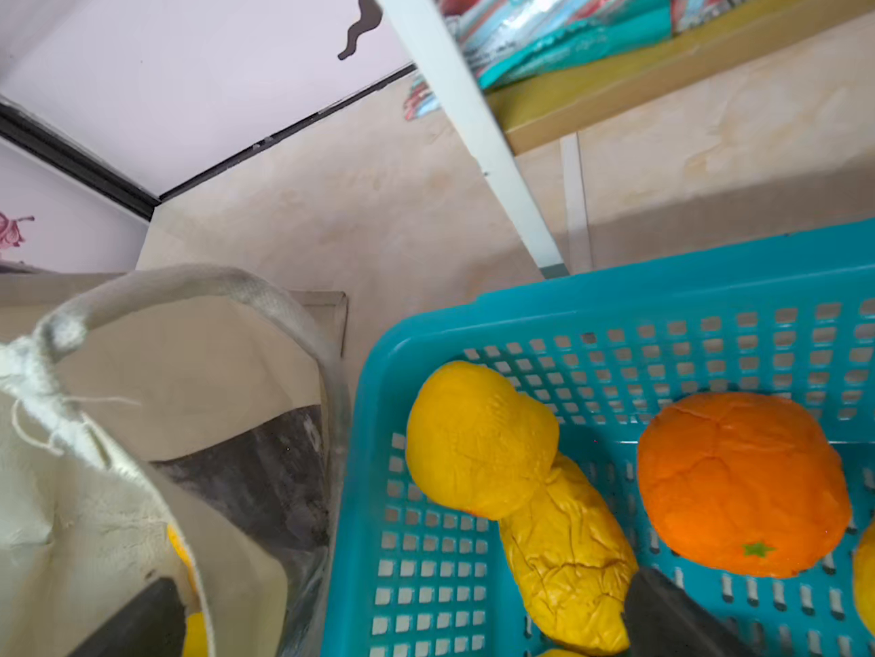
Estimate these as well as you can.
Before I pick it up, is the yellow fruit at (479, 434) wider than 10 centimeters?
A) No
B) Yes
A) No

